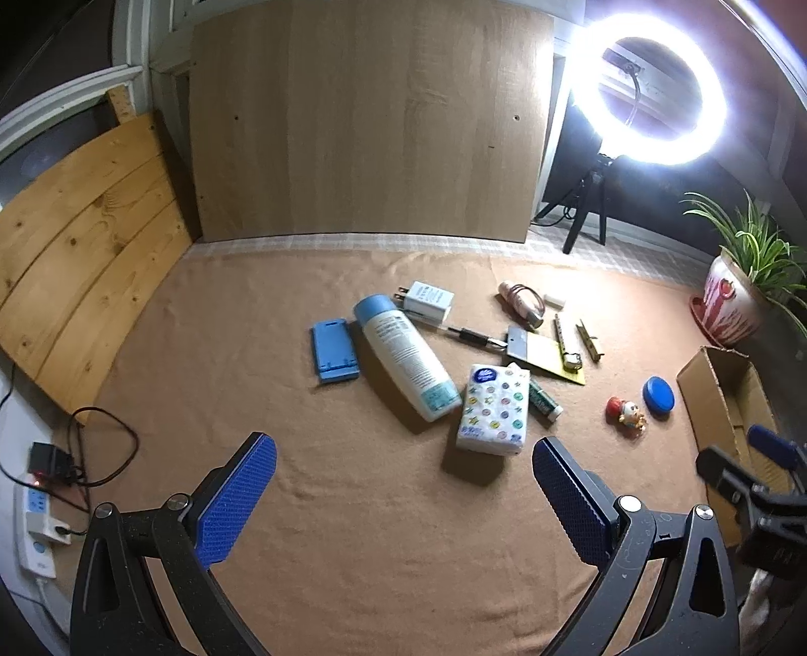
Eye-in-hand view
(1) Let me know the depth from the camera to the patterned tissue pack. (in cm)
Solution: 25.3 cm
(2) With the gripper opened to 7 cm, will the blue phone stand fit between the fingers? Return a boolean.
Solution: True
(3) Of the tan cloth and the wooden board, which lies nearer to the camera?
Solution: The tan cloth
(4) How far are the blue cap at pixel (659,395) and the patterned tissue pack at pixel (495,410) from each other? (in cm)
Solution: 24.1 cm
